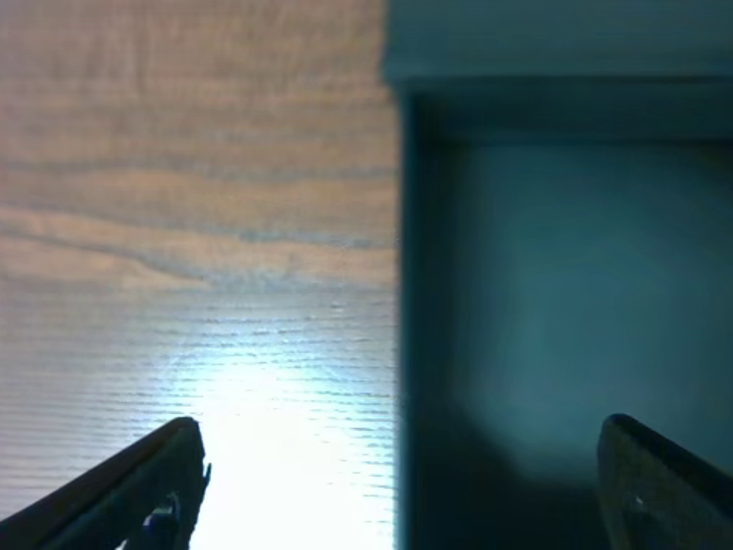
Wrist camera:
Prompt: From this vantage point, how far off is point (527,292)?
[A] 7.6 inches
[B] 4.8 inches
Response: A

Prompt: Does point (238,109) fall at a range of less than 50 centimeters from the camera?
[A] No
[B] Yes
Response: B

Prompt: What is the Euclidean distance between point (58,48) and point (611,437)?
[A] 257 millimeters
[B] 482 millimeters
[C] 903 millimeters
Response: A

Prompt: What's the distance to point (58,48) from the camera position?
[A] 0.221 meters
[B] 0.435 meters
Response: A

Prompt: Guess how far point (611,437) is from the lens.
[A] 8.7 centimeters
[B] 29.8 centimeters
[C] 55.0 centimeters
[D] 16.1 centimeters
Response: A

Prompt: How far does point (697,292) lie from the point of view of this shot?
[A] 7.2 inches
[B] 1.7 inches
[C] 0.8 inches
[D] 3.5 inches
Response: A

